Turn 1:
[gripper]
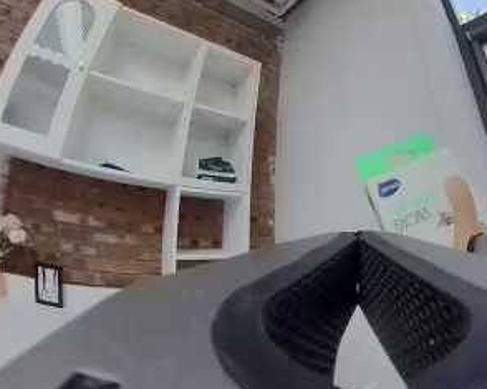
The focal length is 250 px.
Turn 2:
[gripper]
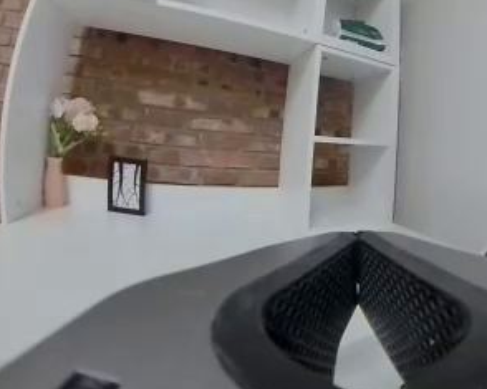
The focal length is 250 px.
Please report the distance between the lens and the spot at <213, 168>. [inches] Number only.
35.8
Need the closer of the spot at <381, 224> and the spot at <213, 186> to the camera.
spot at <381, 224>
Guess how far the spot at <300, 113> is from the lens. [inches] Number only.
26.3
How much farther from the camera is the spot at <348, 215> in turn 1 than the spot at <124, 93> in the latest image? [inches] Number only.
9.1
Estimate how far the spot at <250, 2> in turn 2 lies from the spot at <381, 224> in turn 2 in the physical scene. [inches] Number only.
34.6
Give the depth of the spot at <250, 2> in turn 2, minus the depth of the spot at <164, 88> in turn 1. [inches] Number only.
-21.8
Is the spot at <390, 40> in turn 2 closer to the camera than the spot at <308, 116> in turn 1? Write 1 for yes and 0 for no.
1
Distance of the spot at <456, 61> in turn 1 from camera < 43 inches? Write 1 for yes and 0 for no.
1
